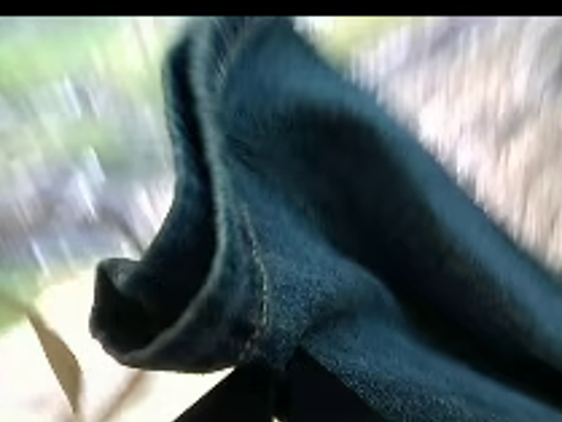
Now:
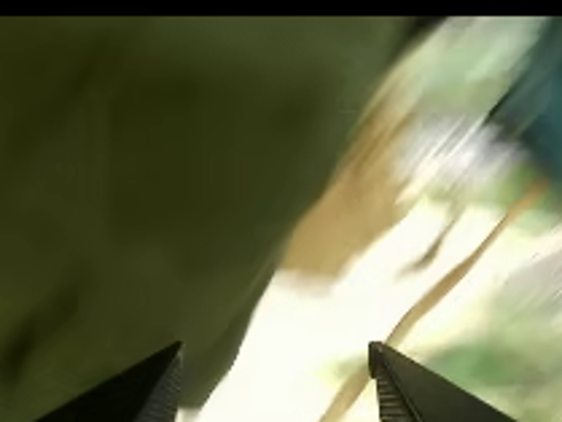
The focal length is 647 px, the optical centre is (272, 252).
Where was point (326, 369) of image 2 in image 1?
out of view
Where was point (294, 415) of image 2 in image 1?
out of view
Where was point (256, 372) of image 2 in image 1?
out of view
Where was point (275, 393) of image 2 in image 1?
out of view
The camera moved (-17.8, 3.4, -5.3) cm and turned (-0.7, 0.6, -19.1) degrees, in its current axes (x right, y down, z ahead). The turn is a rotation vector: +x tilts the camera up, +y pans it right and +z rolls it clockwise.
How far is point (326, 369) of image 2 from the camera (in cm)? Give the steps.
Match in image 1: out of view, so can't triangulate
Depth ≈ 34.1 cm
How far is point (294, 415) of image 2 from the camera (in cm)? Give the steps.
Match in image 1: out of view, so can't triangulate
Depth ≈ 34.2 cm
